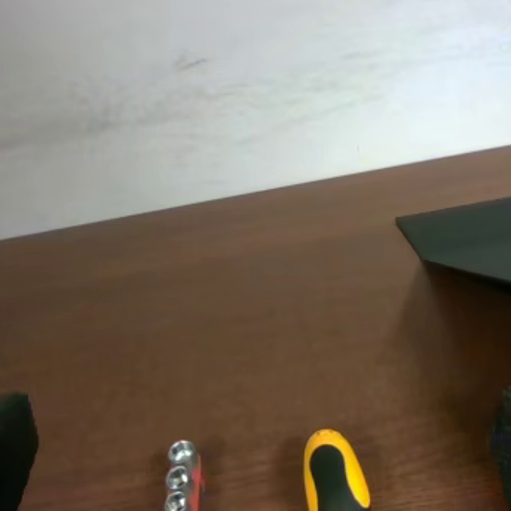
Operator: What left/right and up/down correction puts the screwdriver @ <334, 483> dead ahead of the jaws, in centimetres? Use a full sentence.
Robot: Lining the jaws up with the screwdriver @ <334, 483> requires a translation of 3.4cm right and 13.2cm down.
Operator: Distance the end effector must still advance to draw level with the screwdriver @ <334, 483>, in centimetres? Use a full sentence.
Robot: The axial distance from the jaws to the screwdriver @ <334, 483> is 8.6cm.
